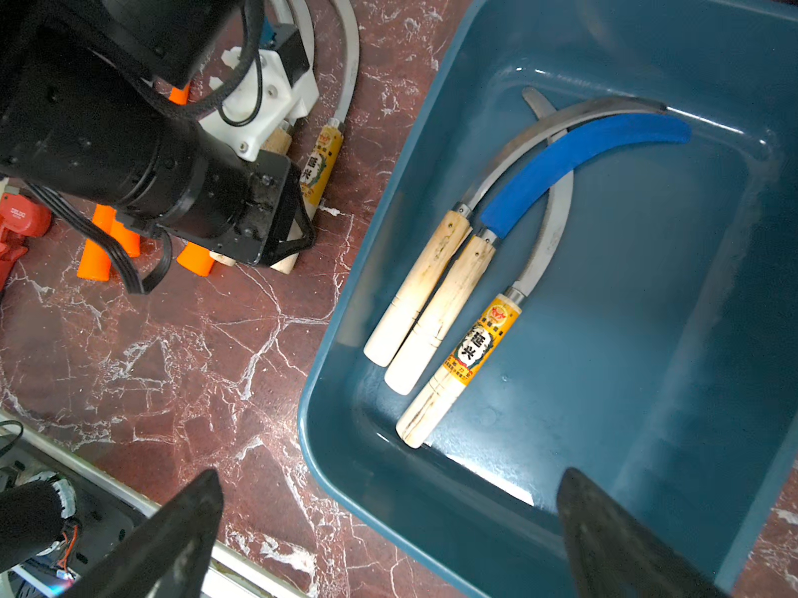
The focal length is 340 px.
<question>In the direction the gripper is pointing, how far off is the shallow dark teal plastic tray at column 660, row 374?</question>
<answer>131 mm.</answer>
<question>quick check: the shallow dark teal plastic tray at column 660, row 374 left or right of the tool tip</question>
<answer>Right.</answer>
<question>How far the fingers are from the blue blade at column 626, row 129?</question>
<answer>288 mm.</answer>
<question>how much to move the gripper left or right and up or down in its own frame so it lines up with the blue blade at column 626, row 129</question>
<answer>177 mm to the right, 78 mm up.</answer>
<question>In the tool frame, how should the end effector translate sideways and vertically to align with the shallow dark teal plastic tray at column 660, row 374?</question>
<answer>195 mm to the right, 68 mm down.</answer>
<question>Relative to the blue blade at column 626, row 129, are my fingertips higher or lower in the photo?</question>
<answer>Lower.</answer>
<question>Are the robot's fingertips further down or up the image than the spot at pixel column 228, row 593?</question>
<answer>Up.</answer>
